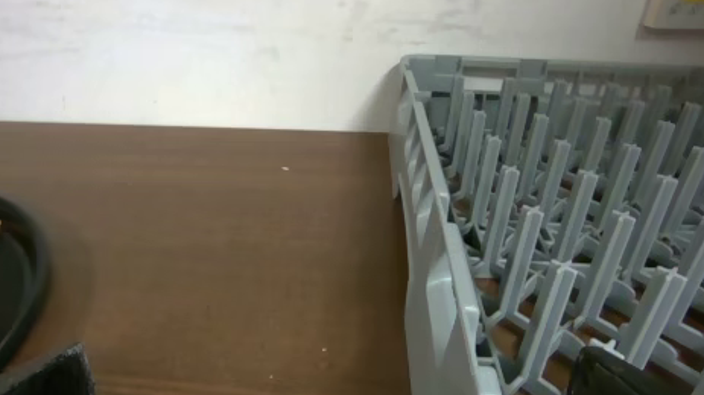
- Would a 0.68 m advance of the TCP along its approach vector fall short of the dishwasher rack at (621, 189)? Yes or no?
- No
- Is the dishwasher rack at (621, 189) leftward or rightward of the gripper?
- Easy: right.
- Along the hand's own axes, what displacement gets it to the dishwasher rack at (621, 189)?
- It's 0.241 m to the right, 0.096 m down and 0.295 m forward in the gripper's frame.
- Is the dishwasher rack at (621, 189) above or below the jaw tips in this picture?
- In the picture, the dishwasher rack at (621, 189) is above the jaw tips.
